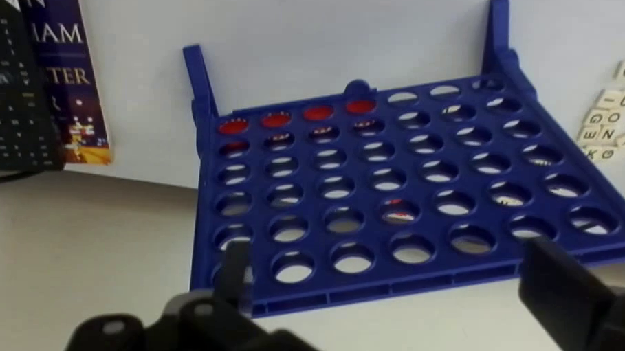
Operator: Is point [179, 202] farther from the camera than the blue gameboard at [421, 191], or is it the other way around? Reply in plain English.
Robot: Point [179, 202].
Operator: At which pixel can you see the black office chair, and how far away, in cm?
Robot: I can't answer that: there isn't a black office chair in the photo.
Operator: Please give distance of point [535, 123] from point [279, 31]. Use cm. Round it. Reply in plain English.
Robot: ~22 cm
